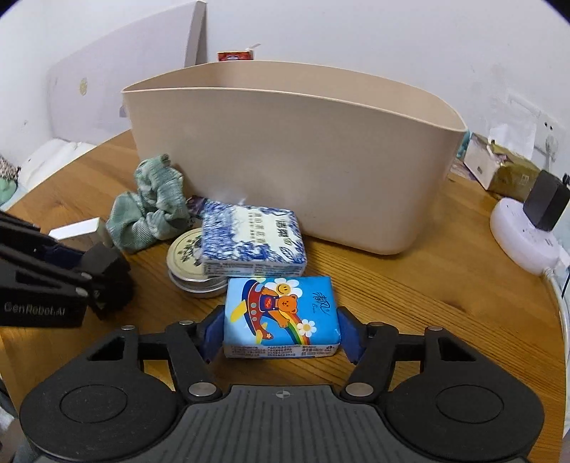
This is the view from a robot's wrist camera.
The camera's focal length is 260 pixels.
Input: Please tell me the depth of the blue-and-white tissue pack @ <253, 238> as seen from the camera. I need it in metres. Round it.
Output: The blue-and-white tissue pack @ <253, 238> sits about 0.16 m away.
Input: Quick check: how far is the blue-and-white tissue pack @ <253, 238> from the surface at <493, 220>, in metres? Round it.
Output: 0.29 m
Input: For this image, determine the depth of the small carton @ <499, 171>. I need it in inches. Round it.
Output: 11 in from the camera.
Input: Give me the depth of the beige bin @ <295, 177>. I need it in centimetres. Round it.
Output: About 17 cm from the camera.
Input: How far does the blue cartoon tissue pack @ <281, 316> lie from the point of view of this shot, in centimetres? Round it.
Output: The blue cartoon tissue pack @ <281, 316> sits about 14 cm away.
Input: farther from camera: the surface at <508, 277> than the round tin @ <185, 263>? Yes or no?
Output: Yes
